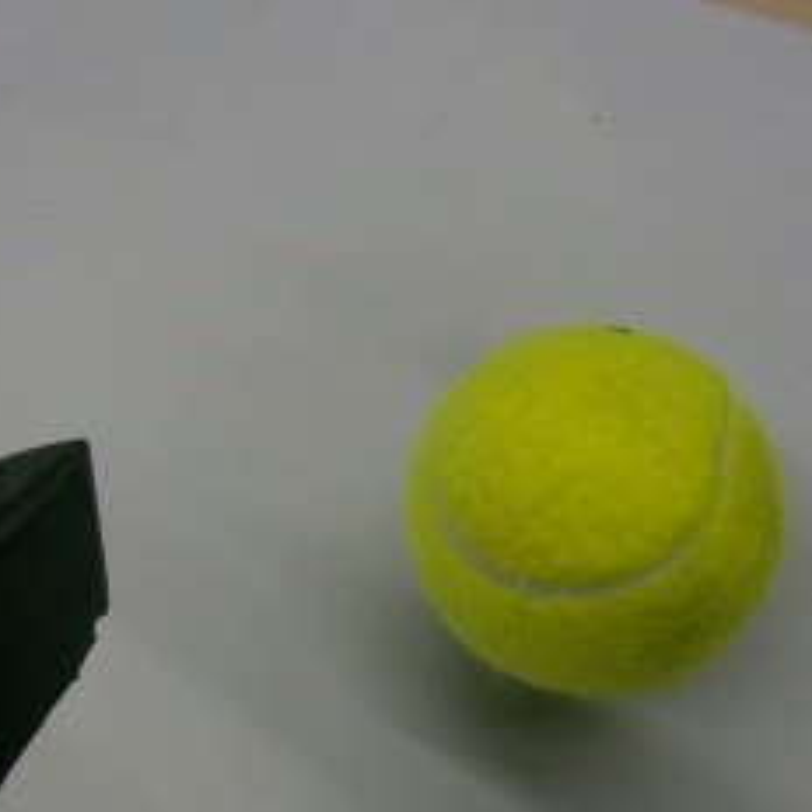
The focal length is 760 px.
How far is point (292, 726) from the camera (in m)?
0.157
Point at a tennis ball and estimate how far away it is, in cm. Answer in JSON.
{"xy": [593, 498], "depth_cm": 11.0}
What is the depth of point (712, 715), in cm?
15.3
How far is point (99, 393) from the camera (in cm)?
19.7
